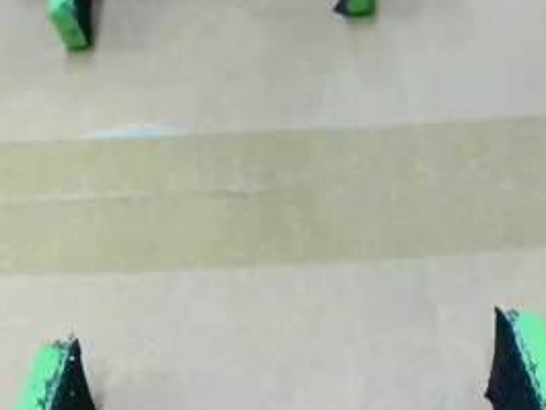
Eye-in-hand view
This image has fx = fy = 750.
What's the z-distance of the point at column 165, row 169 from the camera, in mm? Digits only. -> 276
What's the z-distance of the point at column 40, row 174 from the camera, in mm? Digits only. -> 286
What's the z-distance of the point at column 184, row 268 from the camera, in mm? Digits only. -> 247
What's the z-distance of the point at column 373, row 151 from the camera, in mm? Digits only. -> 268
What's the z-distance of the point at column 439, row 89 from the camera, in mm? Digits only. -> 285
